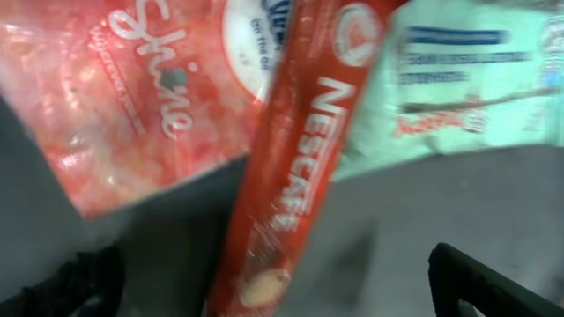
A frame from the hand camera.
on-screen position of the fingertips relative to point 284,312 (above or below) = above
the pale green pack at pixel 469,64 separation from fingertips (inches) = 3.7
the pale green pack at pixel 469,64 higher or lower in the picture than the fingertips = higher
